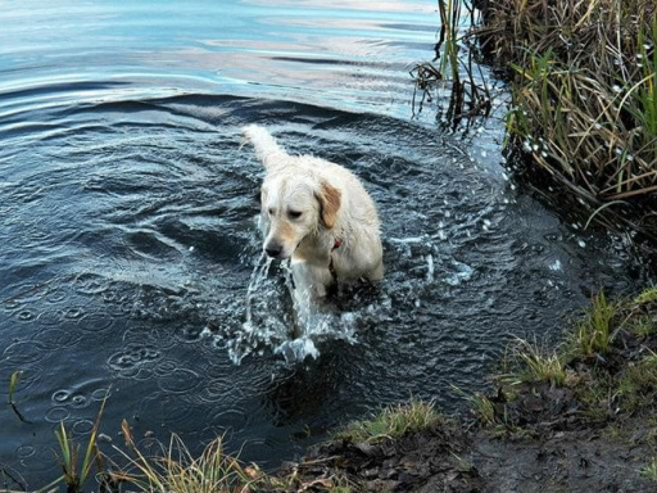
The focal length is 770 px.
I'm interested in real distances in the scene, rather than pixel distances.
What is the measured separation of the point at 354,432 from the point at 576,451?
3.70 feet

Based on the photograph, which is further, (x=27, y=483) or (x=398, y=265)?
(x=398, y=265)

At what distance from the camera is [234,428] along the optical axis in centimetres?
428

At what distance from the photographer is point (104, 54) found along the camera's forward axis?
36.0 feet

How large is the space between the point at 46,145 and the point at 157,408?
4.70m

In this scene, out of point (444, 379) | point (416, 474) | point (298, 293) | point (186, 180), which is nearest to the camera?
point (416, 474)

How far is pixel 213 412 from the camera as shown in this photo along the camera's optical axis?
4.40 meters

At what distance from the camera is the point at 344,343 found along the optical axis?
5019 millimetres

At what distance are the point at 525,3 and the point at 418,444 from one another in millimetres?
6360

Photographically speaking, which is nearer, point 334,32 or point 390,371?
point 390,371

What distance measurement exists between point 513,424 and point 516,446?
20cm

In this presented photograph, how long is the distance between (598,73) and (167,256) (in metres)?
3.90

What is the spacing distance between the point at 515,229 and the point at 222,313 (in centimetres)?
255

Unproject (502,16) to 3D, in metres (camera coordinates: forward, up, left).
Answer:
(9.17, 2.78, -2.09)

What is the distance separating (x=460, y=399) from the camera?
4.37 metres

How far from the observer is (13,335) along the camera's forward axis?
5053 millimetres

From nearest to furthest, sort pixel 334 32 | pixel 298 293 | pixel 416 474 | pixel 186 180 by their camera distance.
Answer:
1. pixel 416 474
2. pixel 298 293
3. pixel 186 180
4. pixel 334 32

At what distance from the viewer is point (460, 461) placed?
11.1ft

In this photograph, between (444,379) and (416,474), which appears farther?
(444,379)

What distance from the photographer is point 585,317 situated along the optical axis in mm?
4843

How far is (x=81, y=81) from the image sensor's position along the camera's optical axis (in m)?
10.0

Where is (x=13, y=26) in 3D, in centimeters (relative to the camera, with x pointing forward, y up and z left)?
(1213, 344, 492)

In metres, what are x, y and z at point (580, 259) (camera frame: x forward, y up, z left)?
(5.80, -0.10, -1.93)
